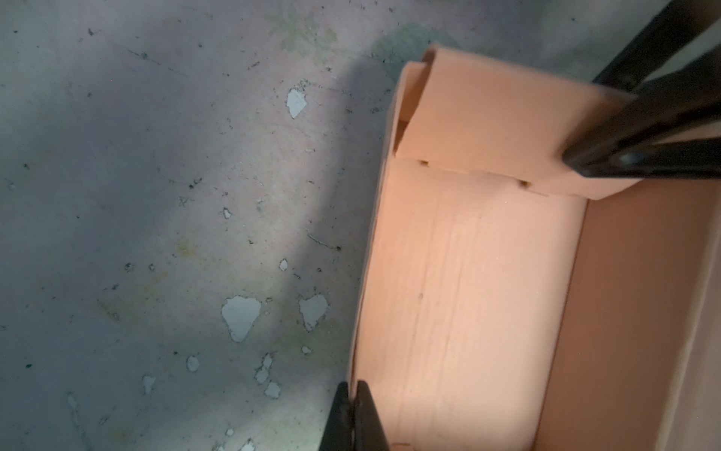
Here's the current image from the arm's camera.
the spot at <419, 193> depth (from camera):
119 millimetres
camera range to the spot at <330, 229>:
125 millimetres
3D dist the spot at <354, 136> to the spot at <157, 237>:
106 millimetres
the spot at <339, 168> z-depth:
124 millimetres
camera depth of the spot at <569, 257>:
122 millimetres
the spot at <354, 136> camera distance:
124 millimetres
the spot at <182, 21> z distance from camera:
122 millimetres
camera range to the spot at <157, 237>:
123 millimetres
